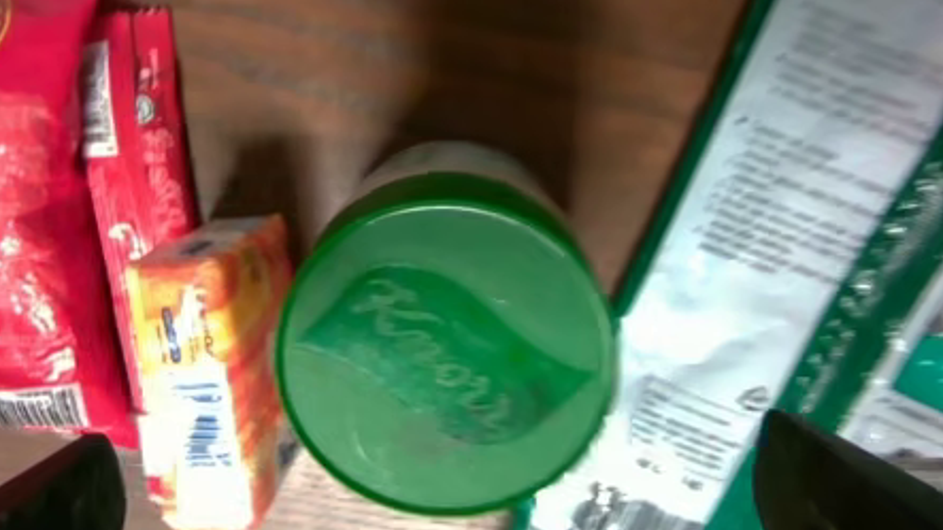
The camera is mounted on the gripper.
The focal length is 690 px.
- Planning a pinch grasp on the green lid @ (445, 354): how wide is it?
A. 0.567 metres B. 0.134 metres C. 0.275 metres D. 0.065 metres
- D. 0.065 metres
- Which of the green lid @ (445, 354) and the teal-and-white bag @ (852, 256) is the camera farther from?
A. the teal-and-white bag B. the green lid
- A. the teal-and-white bag
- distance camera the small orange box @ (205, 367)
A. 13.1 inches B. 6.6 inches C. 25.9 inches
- B. 6.6 inches
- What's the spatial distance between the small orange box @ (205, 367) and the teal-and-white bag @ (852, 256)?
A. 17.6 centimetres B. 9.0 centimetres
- A. 17.6 centimetres
